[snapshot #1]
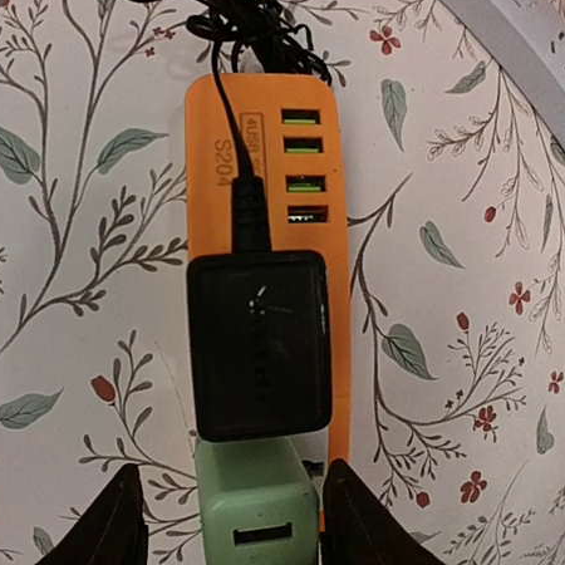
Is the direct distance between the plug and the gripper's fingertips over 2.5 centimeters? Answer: Yep
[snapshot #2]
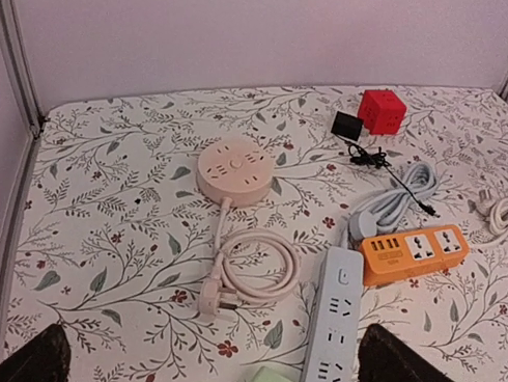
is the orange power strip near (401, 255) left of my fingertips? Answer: Nope
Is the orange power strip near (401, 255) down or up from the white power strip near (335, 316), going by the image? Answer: Up
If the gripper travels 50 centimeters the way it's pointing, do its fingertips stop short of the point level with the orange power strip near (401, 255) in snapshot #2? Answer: Nope
